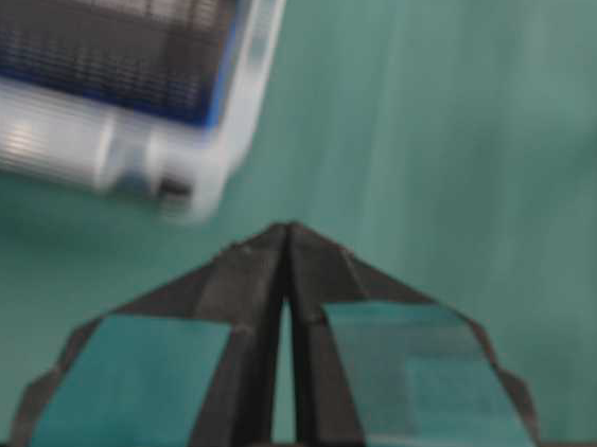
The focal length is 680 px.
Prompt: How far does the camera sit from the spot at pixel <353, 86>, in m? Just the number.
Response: 0.49

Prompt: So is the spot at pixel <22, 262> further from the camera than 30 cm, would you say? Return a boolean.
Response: true

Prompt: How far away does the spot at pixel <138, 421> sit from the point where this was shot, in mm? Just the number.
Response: 79

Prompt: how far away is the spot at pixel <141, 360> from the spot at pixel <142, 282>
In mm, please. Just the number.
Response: 357

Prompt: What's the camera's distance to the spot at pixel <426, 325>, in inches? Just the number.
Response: 4

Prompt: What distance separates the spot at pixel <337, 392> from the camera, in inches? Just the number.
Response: 3

